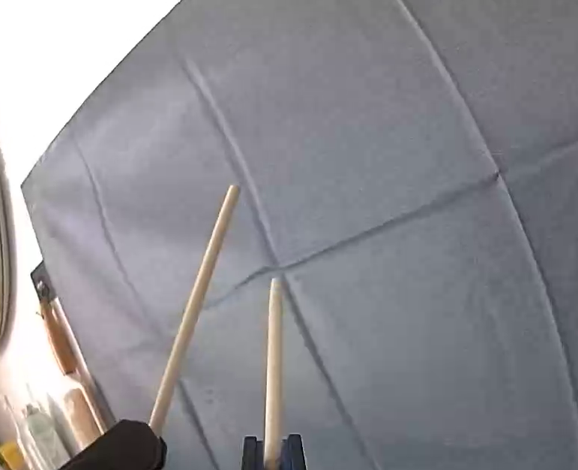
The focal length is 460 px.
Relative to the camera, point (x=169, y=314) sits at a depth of 50.1cm.
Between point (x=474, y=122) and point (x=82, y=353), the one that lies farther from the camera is point (x=82, y=353).
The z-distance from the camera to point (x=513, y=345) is 31.7cm.
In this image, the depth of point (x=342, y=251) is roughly 38.4cm.
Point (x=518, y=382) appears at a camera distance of 31.6cm.
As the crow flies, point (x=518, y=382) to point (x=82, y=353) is 57.2cm.
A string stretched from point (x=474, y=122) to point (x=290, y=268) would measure 20.3cm.
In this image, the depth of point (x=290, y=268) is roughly 41.3cm.
